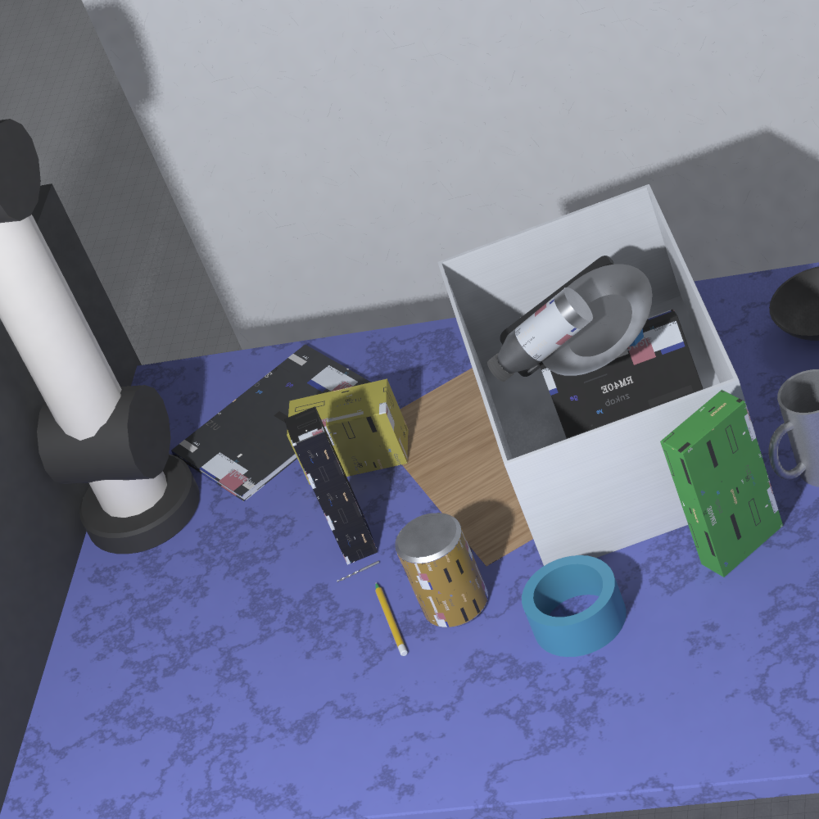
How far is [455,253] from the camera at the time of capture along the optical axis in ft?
12.118

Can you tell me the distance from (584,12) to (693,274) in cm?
44.7

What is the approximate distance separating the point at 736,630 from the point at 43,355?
2.720 ft

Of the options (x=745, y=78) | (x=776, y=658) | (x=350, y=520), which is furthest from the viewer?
(x=745, y=78)

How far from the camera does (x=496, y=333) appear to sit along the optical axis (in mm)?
3196

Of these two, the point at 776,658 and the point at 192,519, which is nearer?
the point at 776,658

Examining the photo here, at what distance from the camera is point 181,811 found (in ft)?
9.319

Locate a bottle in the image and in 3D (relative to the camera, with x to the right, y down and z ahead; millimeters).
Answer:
(541, 334), at (146, -83, 2986)

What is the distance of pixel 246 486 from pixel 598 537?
0.485 meters

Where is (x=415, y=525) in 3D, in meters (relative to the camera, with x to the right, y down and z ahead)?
(0.007, 0.124, 2.891)

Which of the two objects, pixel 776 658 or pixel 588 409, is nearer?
pixel 776 658

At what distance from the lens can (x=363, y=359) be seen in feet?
10.868

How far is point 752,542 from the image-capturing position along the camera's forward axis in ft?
9.371

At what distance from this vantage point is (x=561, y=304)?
297.4cm

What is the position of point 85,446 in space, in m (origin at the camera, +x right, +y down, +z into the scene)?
(-0.371, 0.043, 3.091)

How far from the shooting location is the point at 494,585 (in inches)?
116.06

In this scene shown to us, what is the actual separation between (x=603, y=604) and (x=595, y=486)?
136 mm

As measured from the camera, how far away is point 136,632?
306.9 cm
